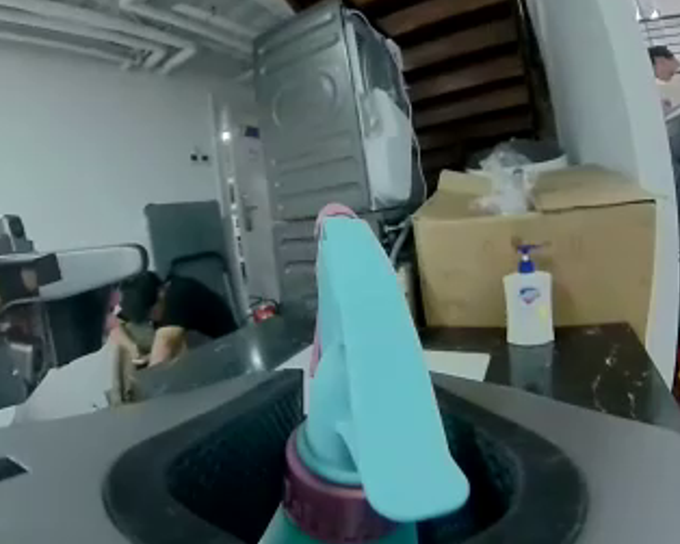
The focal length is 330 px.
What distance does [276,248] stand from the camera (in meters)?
1.380

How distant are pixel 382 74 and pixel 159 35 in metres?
1.736

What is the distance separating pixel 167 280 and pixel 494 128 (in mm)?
2533

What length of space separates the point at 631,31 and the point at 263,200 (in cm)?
299.2

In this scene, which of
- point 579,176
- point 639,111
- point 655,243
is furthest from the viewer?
point 579,176

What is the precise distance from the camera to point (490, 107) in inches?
82.31

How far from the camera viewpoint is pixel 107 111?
6.300 feet

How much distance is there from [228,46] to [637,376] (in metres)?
2.958

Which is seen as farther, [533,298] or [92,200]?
[92,200]

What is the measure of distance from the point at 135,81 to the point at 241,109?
105.5 cm

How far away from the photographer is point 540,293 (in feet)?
1.896

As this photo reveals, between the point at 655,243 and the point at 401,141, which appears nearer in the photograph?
the point at 655,243

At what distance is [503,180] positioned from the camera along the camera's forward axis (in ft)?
2.423

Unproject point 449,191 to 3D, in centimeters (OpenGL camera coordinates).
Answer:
(39.7, 28.2, -111.7)

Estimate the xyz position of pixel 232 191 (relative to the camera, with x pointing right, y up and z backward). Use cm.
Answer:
(-97.3, 69.6, -281.8)

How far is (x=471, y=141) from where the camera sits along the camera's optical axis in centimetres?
242.8

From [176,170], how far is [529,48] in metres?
2.770

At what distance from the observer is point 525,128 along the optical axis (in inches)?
85.50

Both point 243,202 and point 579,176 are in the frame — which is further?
point 243,202

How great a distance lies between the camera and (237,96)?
282.8 centimetres

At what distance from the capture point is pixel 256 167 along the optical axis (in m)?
3.030

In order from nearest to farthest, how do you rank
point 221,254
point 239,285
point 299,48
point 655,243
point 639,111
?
point 655,243, point 639,111, point 299,48, point 221,254, point 239,285

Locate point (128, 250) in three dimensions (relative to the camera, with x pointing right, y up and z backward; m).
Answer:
(-0.157, 0.011, -0.224)
